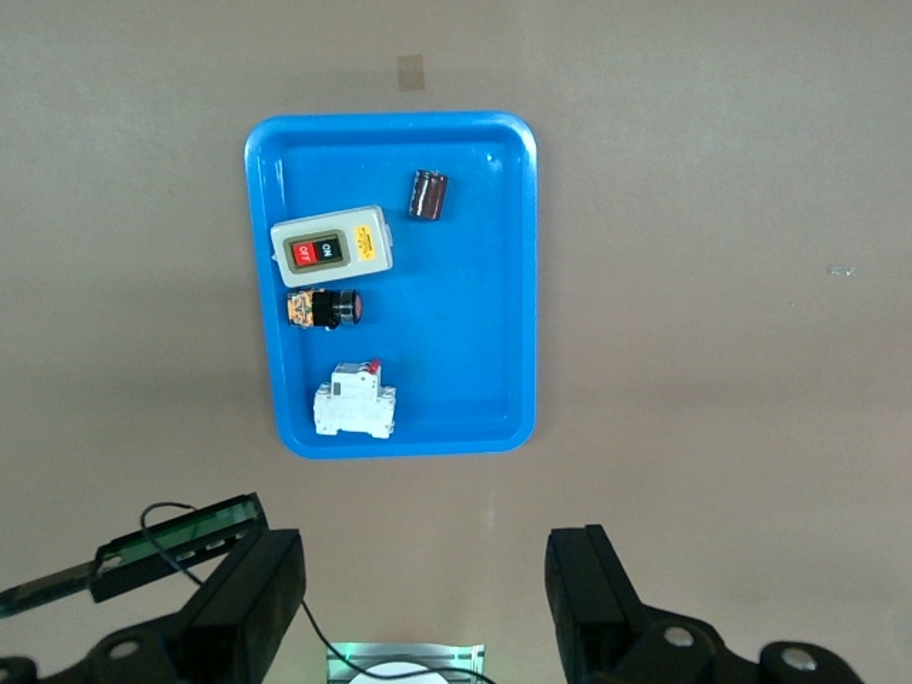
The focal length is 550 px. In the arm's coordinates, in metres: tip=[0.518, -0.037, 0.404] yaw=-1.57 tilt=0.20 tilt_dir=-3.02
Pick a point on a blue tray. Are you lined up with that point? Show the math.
Blue tray: pixel (448, 321)
Where the gripper would land: (439, 293)
Offset right in the picture ≈ 0.008 m
Offset up in the picture ≈ -0.029 m
Picture right, in the arm's axes = (cos(yaw), sin(yaw)) = (cos(-1.57), sin(-1.57)) = (0.001, -1.000)
Picture up, in the arm's axes = (-sin(yaw), cos(yaw)) = (1.000, 0.001)
Move = offset right × picture right + offset up × picture up = 0.008 × (0.001, -1.000) + (-0.029) × (1.000, 0.001) = (-0.029, -0.008) m
Goal = tip + move = (0.518, -0.037) + (-0.029, -0.008) = (0.489, -0.045) m
Length of the move = √((-0.029)² + (-0.008)²) = 0.030 m
Lined up (within 0.02 m)? 0.030 ≥ 0.02, so no
